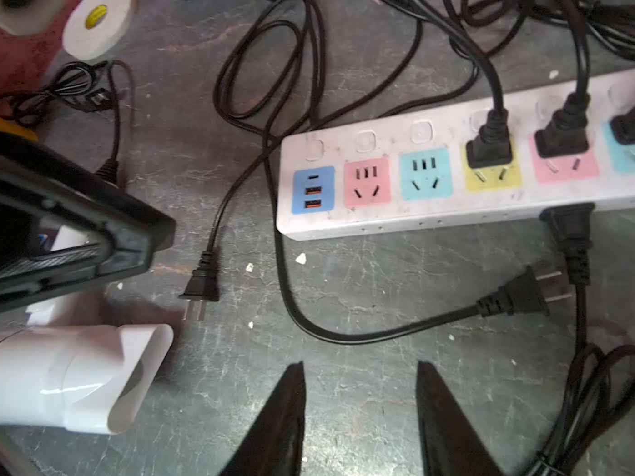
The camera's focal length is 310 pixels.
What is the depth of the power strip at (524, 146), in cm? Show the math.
True span ≈ 7.9 cm
Edge pixels: (514, 93), (537, 215)
Span in the image = sqrt((537 - 514)^2 + (215 - 93)^2) = 124 px
Depth = focal length * true span / span in the image = 310 * 7.9 / 124 = 19.8 cm
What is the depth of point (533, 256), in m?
0.20
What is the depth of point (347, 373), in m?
0.22
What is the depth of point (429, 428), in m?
0.08
